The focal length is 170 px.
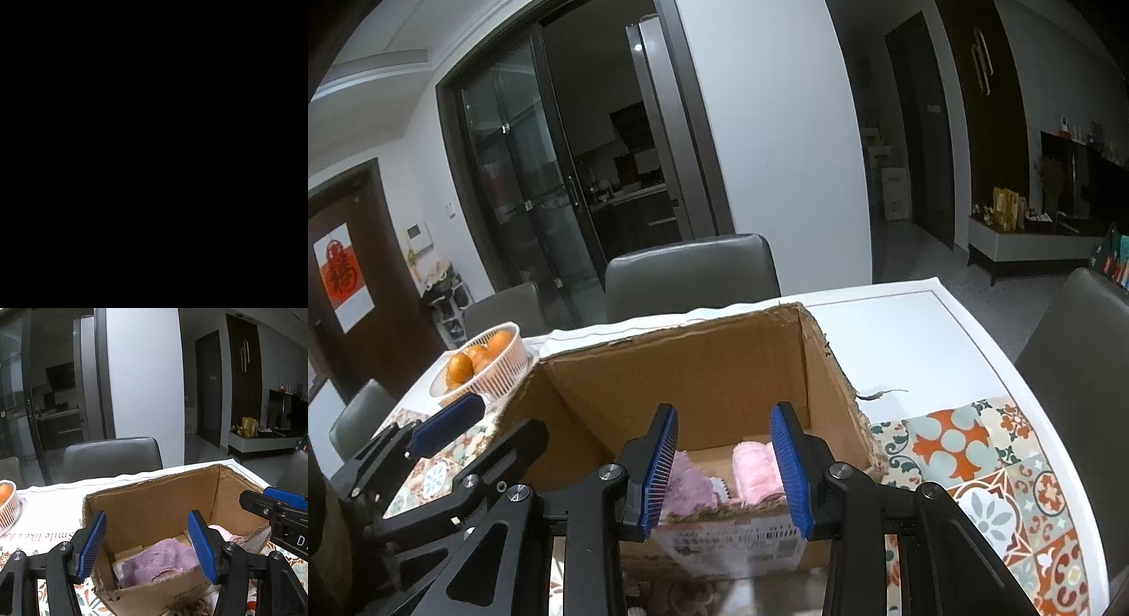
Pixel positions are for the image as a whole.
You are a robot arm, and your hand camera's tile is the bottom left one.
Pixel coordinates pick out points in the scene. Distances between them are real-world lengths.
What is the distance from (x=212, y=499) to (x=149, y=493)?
0.452ft

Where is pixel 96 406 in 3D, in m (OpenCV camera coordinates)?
(-0.477, -0.466, 1.307)

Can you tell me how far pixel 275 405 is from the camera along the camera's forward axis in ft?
6.688

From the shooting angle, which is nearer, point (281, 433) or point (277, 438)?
point (277, 438)

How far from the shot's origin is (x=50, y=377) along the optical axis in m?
2.601

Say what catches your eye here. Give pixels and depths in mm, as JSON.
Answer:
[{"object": "open cardboard box", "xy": [149, 501], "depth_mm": 250}, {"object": "fluffy purple cloth", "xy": [163, 561], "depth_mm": 203}]

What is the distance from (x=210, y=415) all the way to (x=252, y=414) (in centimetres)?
85.4

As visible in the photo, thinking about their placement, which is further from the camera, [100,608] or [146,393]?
[146,393]

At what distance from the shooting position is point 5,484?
0.380 m

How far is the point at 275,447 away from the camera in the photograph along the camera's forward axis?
219.4cm

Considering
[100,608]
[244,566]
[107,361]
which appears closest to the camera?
[244,566]

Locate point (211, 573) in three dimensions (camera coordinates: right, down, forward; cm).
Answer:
(2.9, 5.5, 6.7)

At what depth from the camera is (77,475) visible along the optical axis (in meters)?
0.567

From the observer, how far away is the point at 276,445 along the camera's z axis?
2191 millimetres

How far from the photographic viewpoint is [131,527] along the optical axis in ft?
0.848

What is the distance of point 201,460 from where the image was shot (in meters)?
2.385

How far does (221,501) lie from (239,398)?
2442 millimetres

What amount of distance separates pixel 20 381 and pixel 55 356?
6.879 feet
